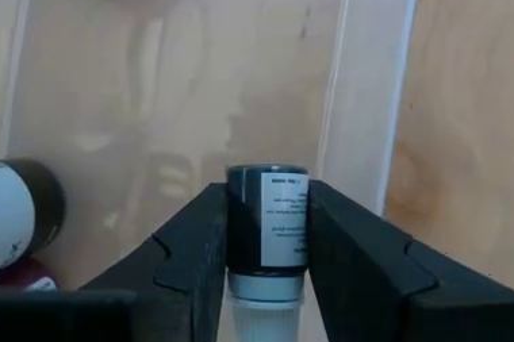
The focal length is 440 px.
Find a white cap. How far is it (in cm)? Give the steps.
Pixel: (265, 295)
Opposite edges: (233, 317), (298, 317)
Size in pixels = 298 - 233 = 65 px
True size ~ 1.4 cm
Depth = focal length * true size / size in pixels = 440 * 1.4 / 65 = 9.5 cm
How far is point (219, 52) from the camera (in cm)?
15.9
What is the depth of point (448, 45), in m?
0.149
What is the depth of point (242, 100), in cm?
15.7
